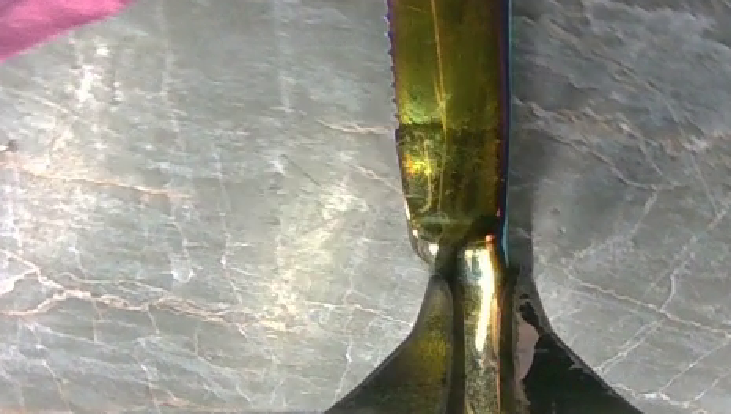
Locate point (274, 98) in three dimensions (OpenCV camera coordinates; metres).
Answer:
(-0.015, -0.018, 0.119)

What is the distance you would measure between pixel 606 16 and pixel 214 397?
0.480 ft

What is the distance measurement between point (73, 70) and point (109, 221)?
3.7cm

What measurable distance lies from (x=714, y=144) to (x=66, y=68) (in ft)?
0.363

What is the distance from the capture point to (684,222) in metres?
0.127

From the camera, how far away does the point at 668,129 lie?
0.112 m

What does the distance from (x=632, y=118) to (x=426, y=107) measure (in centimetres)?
3.6

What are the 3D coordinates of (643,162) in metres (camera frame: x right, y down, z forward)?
(0.051, -0.008, 0.118)

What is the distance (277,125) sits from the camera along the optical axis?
0.123 m

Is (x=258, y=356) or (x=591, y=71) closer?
(x=591, y=71)

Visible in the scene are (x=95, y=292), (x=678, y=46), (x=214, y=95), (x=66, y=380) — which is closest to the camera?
(x=678, y=46)

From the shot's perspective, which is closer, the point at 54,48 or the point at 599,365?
the point at 54,48

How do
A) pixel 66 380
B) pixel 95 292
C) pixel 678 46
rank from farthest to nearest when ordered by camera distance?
pixel 66 380
pixel 95 292
pixel 678 46

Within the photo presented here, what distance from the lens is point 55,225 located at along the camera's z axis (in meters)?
0.150

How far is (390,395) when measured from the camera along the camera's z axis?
84mm

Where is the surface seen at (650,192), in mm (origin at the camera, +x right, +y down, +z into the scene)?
(54, -3, 123)

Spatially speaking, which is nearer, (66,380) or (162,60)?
(162,60)

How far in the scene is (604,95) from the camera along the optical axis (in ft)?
0.357

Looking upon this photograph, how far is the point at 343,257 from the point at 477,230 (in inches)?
1.38

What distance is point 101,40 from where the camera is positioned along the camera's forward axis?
11.6 centimetres

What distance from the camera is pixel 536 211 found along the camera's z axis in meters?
0.130

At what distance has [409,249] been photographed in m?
0.142

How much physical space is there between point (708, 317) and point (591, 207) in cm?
4.8
